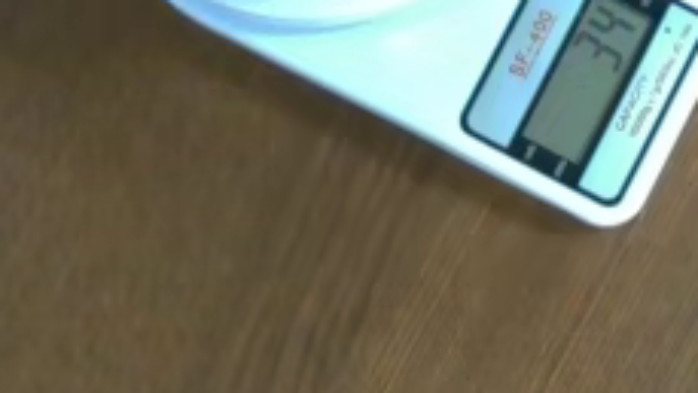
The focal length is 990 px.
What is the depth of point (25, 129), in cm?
33.7
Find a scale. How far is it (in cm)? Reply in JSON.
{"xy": [525, 31], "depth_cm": 30.6}
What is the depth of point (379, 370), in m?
0.32
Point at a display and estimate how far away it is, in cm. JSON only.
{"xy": [601, 50], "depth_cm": 30.7}
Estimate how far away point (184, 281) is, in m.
0.33
